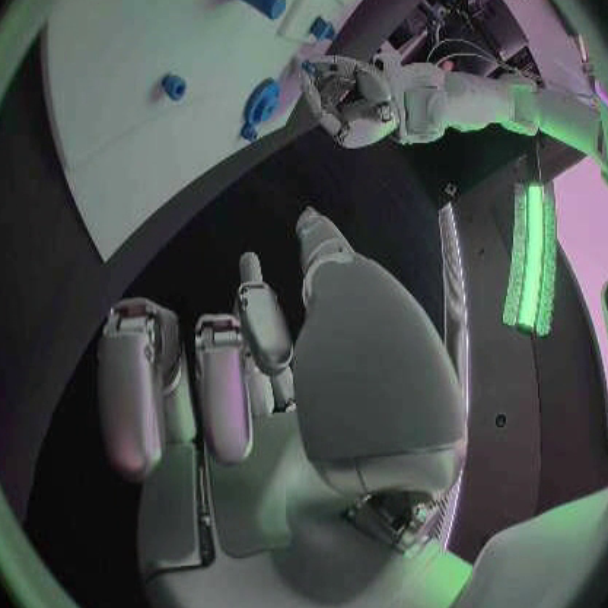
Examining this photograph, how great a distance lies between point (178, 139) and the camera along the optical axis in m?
0.14

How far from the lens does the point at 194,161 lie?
0.20 m

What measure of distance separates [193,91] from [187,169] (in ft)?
0.30

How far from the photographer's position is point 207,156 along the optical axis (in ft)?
0.70

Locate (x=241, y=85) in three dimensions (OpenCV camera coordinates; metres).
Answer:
(-0.071, -0.197, 0.161)

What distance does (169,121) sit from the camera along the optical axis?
119 millimetres

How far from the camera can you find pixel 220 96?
0.15 meters

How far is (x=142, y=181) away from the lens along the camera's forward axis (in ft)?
0.45

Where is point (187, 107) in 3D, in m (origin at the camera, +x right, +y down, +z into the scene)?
(-0.107, -0.142, 0.124)

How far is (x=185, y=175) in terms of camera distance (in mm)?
199

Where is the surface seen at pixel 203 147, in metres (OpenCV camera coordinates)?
(-0.124, -0.152, 0.192)

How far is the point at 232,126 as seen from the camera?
0.688ft

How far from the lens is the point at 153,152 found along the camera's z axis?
12.6cm

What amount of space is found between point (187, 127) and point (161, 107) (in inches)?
1.84

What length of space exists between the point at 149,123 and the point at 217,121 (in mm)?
99
